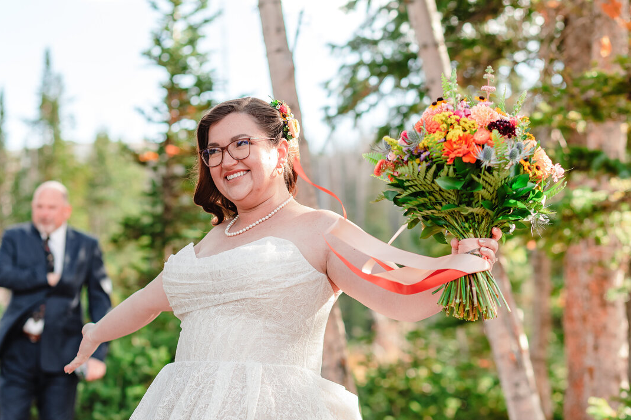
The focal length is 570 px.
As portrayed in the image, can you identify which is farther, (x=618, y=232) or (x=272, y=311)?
(x=618, y=232)

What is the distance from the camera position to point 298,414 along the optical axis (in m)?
1.85

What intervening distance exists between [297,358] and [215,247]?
520 millimetres

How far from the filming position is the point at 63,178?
31.8 m

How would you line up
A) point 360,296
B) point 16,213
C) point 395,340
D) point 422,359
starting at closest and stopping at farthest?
point 360,296
point 422,359
point 395,340
point 16,213

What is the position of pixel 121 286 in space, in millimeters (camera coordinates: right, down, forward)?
(-3688, 1459, 10769)

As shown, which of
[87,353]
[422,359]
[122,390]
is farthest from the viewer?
[422,359]

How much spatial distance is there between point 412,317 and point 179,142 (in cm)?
754

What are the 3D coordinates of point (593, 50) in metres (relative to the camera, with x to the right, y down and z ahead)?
(2.74, -1.57, 5.69)

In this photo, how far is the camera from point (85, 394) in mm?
5747

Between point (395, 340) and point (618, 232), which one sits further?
point (395, 340)

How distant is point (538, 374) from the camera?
26.7 feet

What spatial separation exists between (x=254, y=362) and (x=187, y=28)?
8225 mm

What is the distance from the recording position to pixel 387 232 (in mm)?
35303

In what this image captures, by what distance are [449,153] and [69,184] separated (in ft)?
112

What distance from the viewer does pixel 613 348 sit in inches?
229

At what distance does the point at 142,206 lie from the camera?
12473 mm

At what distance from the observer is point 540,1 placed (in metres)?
5.53

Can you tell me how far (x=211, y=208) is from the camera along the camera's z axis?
240cm

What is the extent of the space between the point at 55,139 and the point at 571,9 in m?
34.9

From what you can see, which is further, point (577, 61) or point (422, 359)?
point (422, 359)

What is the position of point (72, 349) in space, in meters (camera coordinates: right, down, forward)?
(-1.65, 0.95, 3.84)

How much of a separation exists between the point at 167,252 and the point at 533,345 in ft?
18.6
